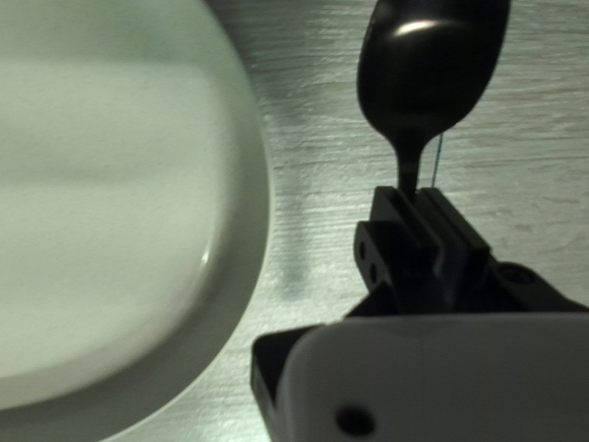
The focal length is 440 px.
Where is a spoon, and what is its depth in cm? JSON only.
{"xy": [433, 39], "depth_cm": 13.2}
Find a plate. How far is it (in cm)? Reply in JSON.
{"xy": [54, 175], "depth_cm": 18.8}
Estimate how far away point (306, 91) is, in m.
0.196
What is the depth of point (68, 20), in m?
0.166
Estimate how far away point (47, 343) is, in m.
0.220
